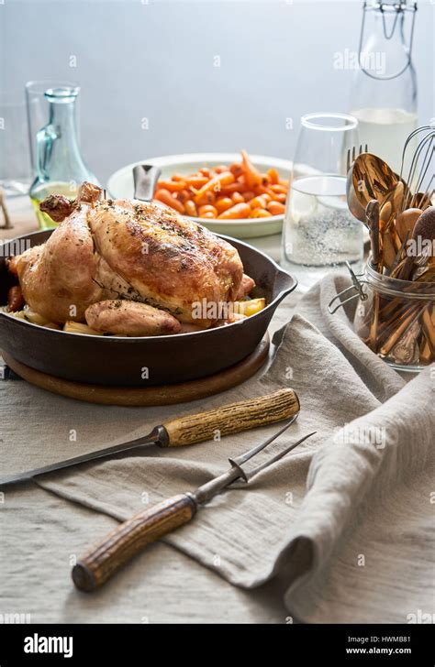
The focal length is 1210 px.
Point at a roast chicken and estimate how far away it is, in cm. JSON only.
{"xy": [128, 267], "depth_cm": 125.4}
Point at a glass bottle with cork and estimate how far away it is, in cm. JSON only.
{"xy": [58, 152], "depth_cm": 163.0}
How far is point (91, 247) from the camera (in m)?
1.266
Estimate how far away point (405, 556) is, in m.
1.106
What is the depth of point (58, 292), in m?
1.267
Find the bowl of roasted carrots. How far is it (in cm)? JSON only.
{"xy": [219, 191], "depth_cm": 169.3}
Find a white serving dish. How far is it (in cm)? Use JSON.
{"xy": [192, 166], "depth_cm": 179.9}
